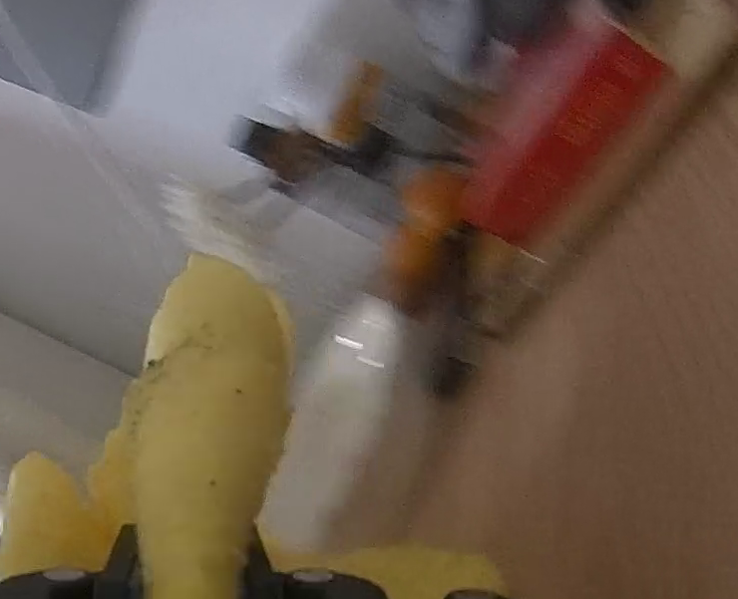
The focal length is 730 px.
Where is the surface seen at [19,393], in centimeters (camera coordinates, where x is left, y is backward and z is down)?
(24.1, -47.7, 6.4)

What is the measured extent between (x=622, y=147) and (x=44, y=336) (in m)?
0.451

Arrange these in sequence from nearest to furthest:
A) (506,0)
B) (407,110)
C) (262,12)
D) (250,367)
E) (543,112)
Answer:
(250,367), (543,112), (506,0), (407,110), (262,12)

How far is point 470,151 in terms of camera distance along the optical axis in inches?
10.99

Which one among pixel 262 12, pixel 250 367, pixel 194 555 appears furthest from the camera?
pixel 262 12

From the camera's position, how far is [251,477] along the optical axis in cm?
11.2

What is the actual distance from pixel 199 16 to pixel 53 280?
23.2cm

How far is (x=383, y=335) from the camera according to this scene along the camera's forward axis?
11.01 inches

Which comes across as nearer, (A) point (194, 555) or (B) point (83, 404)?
(A) point (194, 555)

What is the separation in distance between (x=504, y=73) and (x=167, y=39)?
0.206 metres

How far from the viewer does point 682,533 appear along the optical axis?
13.4 cm

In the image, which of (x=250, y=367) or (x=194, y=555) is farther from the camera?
(x=250, y=367)

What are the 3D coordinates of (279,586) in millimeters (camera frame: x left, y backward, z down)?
(10, -91, 37)

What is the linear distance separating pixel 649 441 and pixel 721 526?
0.035 metres

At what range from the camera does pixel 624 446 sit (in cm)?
16.5

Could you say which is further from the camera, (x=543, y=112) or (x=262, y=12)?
(x=262, y=12)

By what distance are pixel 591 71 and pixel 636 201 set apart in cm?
4.0

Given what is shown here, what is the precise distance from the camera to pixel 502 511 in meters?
0.200

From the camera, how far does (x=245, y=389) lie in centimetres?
12.5

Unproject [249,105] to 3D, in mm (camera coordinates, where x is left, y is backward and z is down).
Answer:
(65, -419, -112)

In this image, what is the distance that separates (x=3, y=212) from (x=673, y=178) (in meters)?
0.439

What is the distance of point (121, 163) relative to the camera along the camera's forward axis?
1.471 feet

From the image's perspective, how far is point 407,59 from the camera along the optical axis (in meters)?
0.392
